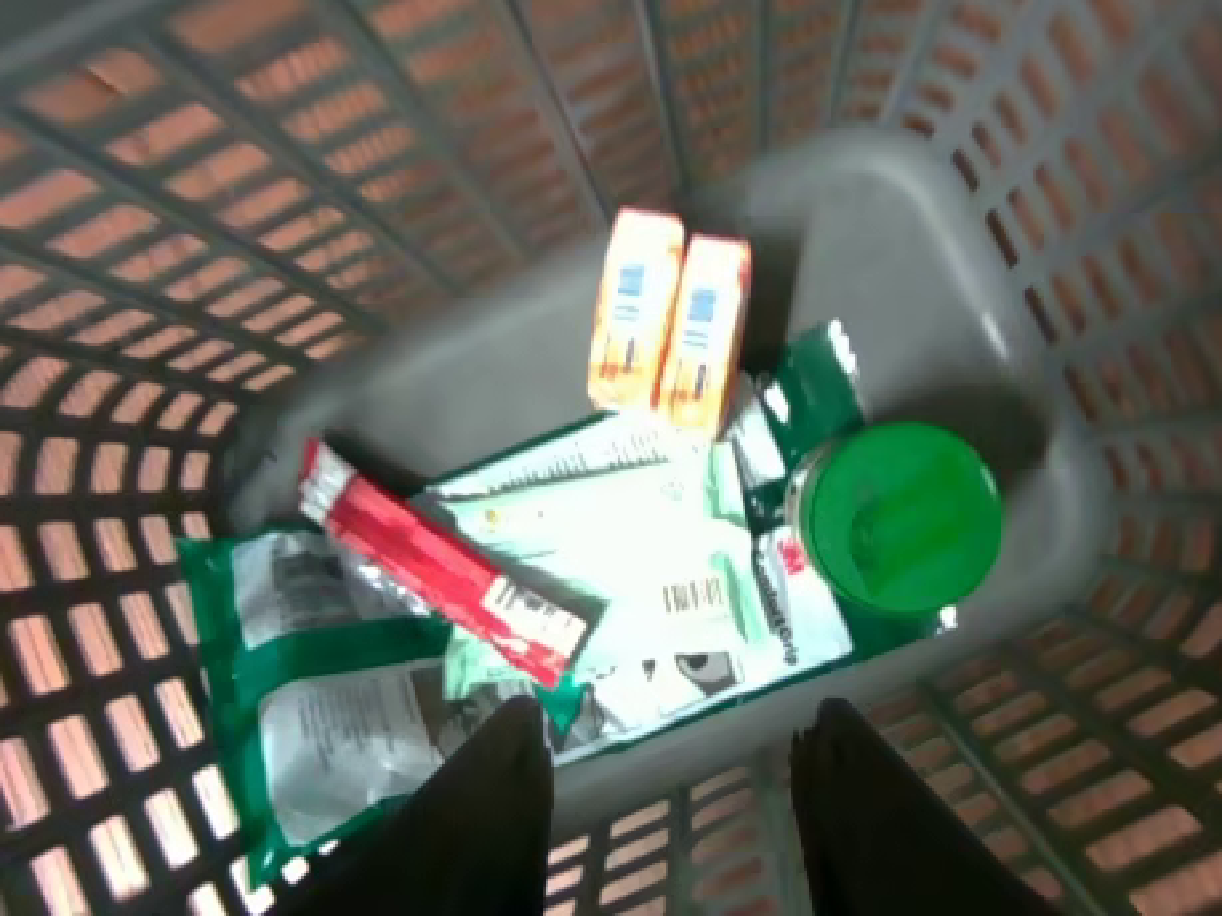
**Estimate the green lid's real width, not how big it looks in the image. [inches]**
approx. 2.6 inches

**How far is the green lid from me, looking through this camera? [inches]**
approx. 11.4 inches

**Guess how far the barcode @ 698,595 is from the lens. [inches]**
approx. 13.6 inches

